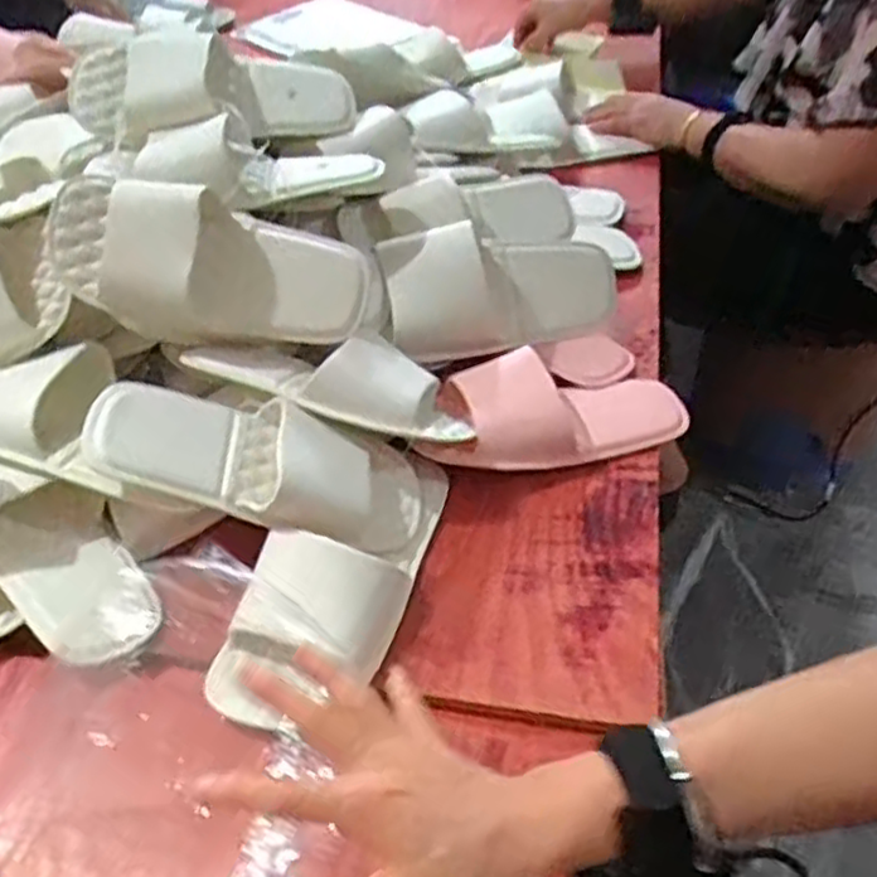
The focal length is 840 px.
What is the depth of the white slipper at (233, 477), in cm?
58.9
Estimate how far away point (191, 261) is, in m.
0.589
